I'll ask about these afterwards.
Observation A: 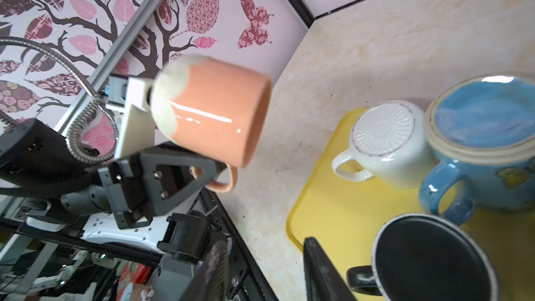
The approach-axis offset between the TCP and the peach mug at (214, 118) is 8.6 cm.
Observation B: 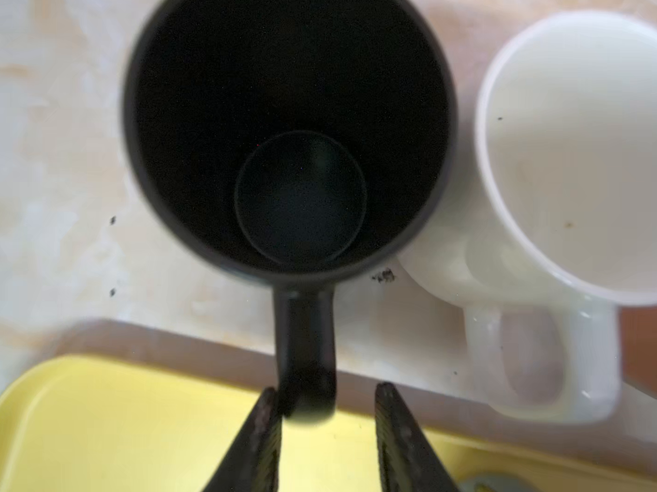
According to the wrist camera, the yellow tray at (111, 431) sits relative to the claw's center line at 5.7 cm down.
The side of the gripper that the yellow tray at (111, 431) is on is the left.
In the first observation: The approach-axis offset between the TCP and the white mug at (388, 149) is 14.1 cm.
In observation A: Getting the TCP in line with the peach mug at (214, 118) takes 3.7 cm to the left and 2.5 cm up.
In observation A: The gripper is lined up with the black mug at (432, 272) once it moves 13.2 cm to the right and 7.4 cm down.
